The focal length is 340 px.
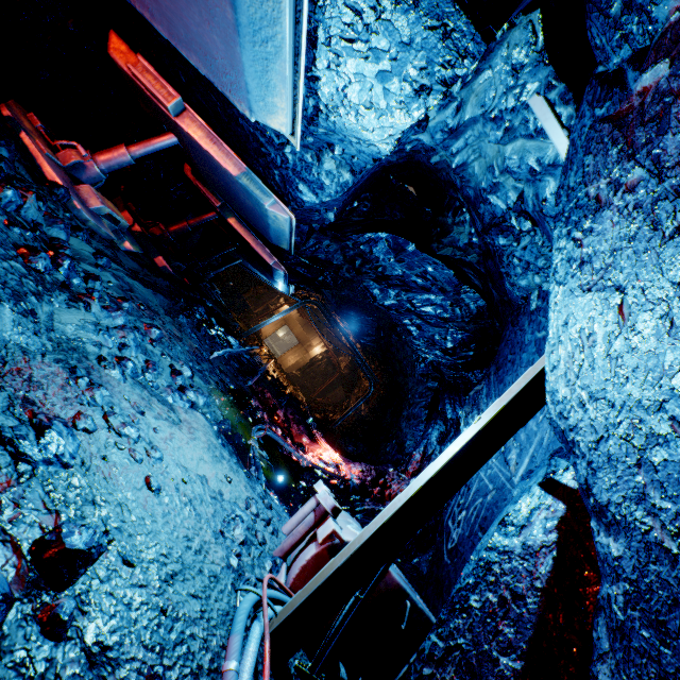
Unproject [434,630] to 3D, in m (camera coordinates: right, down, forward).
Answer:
(0.65, 2.02, 2.36)

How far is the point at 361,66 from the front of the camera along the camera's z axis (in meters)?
2.00

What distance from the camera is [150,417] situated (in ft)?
8.67

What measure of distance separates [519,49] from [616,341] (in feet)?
7.01

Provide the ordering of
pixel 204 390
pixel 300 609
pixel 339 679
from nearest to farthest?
1. pixel 300 609
2. pixel 339 679
3. pixel 204 390

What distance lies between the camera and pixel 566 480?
7.31 ft

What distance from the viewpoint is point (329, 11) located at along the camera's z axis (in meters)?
1.75

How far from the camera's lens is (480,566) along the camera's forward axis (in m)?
2.33

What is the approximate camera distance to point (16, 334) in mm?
1878

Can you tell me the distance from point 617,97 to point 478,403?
3.96 m

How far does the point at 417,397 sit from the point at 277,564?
27.3 ft

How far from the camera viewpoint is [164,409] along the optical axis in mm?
3031

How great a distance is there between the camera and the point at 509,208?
370 cm

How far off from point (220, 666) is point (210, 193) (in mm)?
7390

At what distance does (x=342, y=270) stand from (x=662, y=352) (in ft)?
19.7

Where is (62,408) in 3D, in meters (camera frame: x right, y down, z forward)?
(-1.48, 0.36, 1.81)

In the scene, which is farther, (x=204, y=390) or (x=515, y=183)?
(x=204, y=390)

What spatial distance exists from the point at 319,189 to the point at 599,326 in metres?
3.39

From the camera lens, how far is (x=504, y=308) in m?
5.68

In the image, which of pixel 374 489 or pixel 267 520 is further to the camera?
pixel 374 489

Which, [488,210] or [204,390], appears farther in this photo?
[204,390]

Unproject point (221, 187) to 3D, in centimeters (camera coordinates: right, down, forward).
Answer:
(-186, -240, 535)

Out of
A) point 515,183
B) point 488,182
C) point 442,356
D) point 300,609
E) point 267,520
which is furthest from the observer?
point 442,356
